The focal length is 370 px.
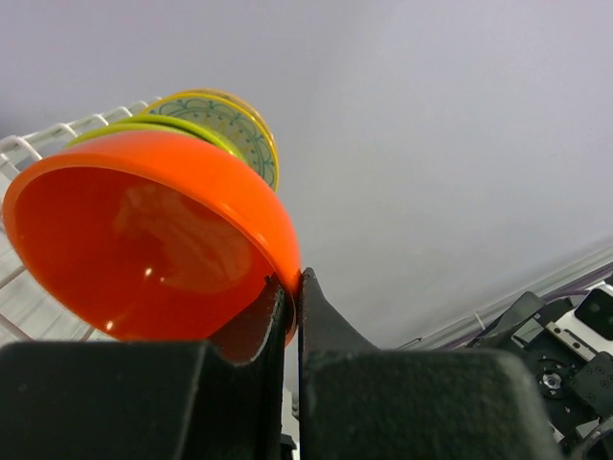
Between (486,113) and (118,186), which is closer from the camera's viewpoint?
(118,186)

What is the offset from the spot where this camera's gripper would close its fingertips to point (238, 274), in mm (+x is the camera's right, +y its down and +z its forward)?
(-29, -4, 36)

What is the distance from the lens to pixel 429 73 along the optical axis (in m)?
0.504

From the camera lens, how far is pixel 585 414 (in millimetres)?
335

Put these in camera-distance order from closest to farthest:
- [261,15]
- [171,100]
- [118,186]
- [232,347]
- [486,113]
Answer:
1. [232,347]
2. [118,186]
3. [171,100]
4. [261,15]
5. [486,113]

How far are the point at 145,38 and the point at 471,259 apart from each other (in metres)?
0.604

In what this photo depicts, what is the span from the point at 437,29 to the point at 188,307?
0.476 m

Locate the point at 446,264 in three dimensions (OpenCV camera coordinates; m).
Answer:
(0.237, 0.056, 0.659)

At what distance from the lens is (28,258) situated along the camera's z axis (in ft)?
0.472

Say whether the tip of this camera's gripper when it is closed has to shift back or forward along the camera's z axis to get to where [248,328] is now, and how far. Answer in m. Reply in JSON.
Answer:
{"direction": "back", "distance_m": 0.059}

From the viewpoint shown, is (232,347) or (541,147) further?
(541,147)

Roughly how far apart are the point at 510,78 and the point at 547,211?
0.775 ft

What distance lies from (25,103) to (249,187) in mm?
537

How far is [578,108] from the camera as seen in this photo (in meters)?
0.535

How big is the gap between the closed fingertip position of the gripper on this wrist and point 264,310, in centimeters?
4.7

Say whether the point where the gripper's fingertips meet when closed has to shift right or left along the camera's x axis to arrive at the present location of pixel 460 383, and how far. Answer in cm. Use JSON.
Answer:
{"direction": "right", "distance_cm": 2.1}

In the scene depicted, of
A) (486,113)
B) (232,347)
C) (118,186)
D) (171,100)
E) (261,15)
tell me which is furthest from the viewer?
(486,113)

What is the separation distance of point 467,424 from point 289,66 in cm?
52.3

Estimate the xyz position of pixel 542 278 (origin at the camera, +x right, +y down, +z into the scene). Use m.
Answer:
(0.426, 0.084, 0.685)

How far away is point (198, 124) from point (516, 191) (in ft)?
1.689

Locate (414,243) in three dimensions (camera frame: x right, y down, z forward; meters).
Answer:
(0.172, 0.018, 0.634)

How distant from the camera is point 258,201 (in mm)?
132

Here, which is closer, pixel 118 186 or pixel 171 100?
pixel 118 186

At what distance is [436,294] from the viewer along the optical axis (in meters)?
0.692

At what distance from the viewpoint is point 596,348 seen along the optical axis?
0.358 metres

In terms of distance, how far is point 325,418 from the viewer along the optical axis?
0.100 ft

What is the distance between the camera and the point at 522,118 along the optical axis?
53.8 cm
